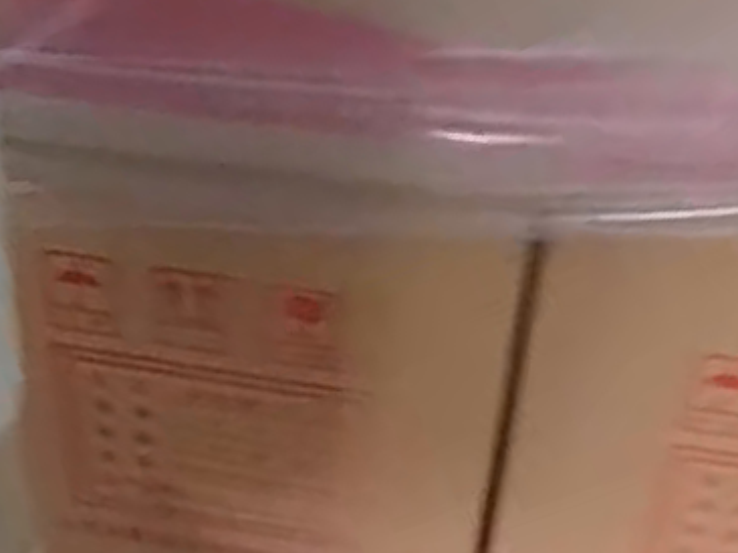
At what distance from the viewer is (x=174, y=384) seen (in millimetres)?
645

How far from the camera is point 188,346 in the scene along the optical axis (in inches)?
24.66

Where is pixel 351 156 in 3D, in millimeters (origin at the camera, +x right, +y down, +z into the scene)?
(-7, -46, 523)

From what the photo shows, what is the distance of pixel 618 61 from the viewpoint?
48.3 centimetres

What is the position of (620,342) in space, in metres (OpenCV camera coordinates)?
(0.107, 0.028, 0.576)

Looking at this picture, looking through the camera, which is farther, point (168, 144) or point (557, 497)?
point (557, 497)

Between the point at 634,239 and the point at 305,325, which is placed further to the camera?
the point at 305,325

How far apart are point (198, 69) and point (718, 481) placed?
1.011ft

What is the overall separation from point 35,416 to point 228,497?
106 mm

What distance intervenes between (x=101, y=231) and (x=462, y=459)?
200 millimetres

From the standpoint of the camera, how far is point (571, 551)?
673mm

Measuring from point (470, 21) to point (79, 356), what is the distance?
268mm

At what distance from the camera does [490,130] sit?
508 millimetres

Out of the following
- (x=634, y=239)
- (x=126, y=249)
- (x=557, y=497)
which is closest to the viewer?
(x=634, y=239)

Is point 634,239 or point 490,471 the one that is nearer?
point 634,239

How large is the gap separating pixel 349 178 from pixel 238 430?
0.177m

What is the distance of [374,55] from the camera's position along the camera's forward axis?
1.635 ft

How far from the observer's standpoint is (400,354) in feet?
1.971

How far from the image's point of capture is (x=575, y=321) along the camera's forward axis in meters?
0.570

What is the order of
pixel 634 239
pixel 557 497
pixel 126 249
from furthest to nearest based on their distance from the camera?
pixel 557 497, pixel 126 249, pixel 634 239

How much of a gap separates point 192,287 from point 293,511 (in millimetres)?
149

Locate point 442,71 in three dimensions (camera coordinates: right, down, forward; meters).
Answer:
(0.027, -0.074, 0.498)

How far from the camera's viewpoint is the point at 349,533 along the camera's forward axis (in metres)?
0.689
